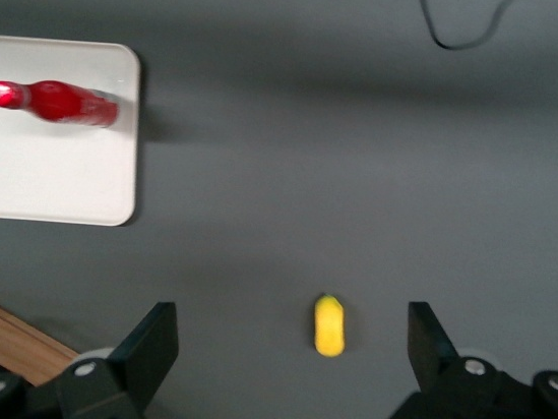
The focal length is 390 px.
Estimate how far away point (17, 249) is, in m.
0.596
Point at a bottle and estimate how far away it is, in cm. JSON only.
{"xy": [54, 101], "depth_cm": 45.4}
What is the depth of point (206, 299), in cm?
60.0
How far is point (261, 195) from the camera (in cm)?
58.7
